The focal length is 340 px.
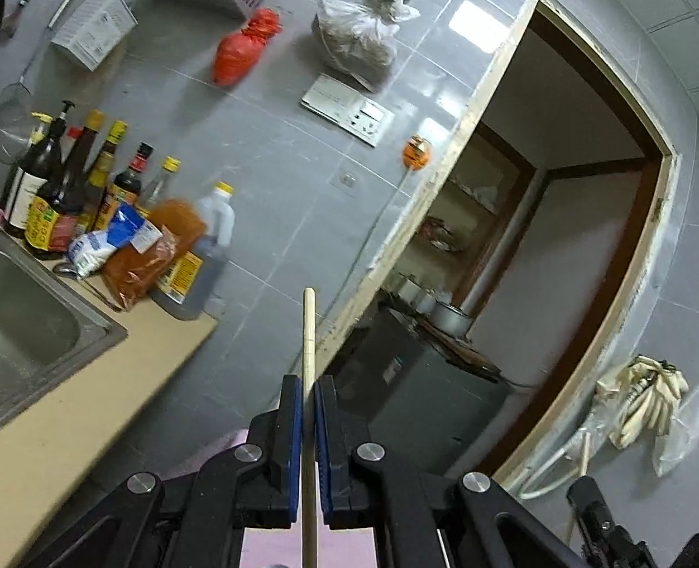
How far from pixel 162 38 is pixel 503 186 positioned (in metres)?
2.03

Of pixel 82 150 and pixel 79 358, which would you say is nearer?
pixel 79 358

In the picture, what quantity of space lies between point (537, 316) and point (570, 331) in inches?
9.74

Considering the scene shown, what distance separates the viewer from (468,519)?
2.23 inches

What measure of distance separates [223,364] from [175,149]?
0.47 metres

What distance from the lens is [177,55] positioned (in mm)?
556

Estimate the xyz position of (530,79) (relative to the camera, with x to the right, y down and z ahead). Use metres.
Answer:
(0.920, -0.997, 1.294)

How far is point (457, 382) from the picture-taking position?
3.841 ft

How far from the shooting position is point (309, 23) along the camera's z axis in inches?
22.67

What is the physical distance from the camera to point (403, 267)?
6.879ft

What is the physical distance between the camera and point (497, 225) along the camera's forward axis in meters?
1.96

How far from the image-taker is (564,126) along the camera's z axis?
1.40m

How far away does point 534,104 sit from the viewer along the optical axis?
1468 millimetres

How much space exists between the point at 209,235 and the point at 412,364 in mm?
821

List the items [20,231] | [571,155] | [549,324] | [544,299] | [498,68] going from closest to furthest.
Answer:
[20,231] < [498,68] < [549,324] < [544,299] < [571,155]

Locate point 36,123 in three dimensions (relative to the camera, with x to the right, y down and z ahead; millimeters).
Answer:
(-576, -321, 391)

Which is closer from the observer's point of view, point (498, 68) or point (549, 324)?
point (498, 68)

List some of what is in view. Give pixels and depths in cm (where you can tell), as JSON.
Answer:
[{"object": "tan counter", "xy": [49, 444], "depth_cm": 19.1}, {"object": "wooden chopstick", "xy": [309, 355]}]
